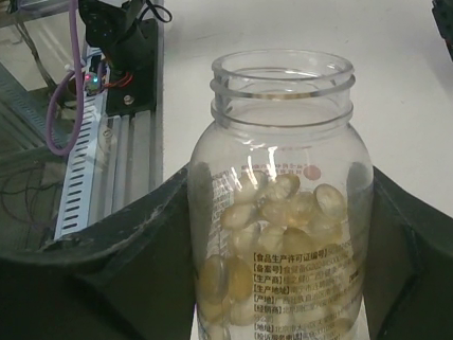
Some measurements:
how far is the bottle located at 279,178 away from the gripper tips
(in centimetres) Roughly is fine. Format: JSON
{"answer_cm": 6}
